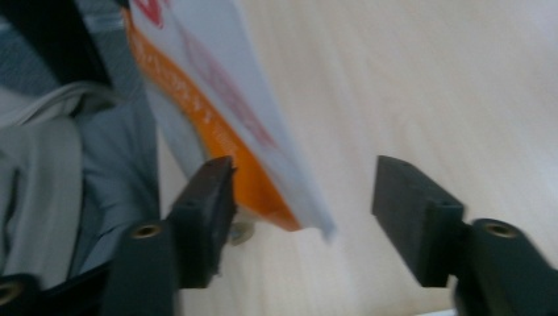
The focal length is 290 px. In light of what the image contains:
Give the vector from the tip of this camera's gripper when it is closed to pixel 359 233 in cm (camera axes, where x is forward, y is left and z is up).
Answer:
(13.6, -6.3, -5.7)

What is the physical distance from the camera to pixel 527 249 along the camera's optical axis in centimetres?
5.8

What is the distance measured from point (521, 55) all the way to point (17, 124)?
1.956ft

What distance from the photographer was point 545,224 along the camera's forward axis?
0.835 ft

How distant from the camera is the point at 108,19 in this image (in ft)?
3.991

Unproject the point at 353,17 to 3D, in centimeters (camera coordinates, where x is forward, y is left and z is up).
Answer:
(36.7, -9.8, 18.2)

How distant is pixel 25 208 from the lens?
25.1 centimetres

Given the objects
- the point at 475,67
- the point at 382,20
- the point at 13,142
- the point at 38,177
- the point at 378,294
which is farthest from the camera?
the point at 382,20

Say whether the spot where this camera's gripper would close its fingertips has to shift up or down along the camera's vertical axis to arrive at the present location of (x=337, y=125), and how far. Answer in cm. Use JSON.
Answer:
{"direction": "up", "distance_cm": 4.3}

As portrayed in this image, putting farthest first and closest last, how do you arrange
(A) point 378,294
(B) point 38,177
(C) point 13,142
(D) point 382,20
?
(D) point 382,20, (C) point 13,142, (B) point 38,177, (A) point 378,294

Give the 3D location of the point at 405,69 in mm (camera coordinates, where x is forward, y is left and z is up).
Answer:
(332, -150, 105)

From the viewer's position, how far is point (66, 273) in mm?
254

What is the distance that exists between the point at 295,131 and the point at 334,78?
8.5cm

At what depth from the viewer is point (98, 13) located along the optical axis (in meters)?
1.231

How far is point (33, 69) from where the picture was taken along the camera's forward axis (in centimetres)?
107.9

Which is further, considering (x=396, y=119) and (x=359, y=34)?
(x=359, y=34)

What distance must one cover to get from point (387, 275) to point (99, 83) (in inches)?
19.04

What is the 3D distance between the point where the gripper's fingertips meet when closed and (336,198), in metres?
0.159

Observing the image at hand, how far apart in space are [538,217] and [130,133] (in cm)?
43.4

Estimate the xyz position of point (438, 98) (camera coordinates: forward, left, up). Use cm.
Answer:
(31.5, -17.9, 6.7)

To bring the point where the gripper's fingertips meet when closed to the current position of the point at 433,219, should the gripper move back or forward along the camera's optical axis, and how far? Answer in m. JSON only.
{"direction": "back", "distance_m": 0.046}

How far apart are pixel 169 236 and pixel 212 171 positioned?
1.14 inches

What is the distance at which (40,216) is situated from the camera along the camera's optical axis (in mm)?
255

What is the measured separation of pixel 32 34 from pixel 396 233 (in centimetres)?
48.5

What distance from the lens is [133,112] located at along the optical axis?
0.364 metres

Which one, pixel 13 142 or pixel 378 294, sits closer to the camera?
pixel 378 294
